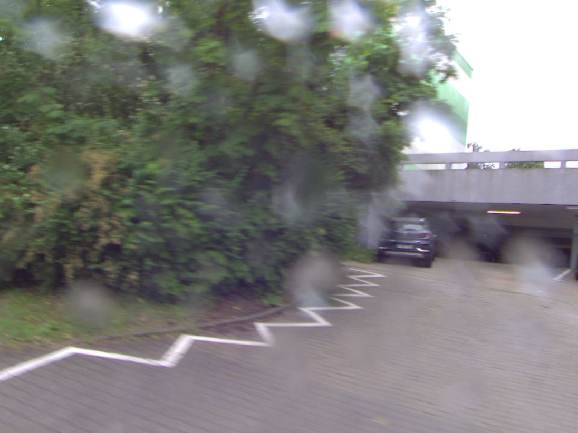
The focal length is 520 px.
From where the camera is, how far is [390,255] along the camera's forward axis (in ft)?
56.8

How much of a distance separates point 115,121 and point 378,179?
6.59m

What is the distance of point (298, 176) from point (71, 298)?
12.5 feet

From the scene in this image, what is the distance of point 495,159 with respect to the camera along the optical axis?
804 inches

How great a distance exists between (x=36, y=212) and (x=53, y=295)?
1262mm

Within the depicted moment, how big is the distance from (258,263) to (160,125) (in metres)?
2.64

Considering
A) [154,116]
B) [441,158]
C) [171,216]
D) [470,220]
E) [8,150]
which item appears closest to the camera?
[171,216]

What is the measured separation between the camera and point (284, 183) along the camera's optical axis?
334 inches

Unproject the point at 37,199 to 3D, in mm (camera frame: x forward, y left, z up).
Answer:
(6349, 3121, 199)

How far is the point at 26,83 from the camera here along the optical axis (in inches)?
308

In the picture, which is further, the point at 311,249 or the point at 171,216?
the point at 311,249

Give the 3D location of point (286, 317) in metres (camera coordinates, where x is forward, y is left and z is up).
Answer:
(7.57, 0.04, -1.43)

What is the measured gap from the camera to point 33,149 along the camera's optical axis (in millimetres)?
7069

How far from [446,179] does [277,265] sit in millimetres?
14773

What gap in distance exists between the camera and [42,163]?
6.98m

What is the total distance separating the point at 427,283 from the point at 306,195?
4.86 metres

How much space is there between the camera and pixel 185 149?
6.63 metres

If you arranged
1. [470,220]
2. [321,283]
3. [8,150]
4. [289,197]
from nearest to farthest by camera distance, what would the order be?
[8,150]
[289,197]
[321,283]
[470,220]

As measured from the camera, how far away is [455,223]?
3140 centimetres

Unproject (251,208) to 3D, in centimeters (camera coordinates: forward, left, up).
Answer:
(718, 53, 11)

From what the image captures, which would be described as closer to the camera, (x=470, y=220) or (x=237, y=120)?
(x=237, y=120)

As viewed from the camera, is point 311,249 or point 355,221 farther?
point 355,221

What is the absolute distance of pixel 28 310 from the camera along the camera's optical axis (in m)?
6.10
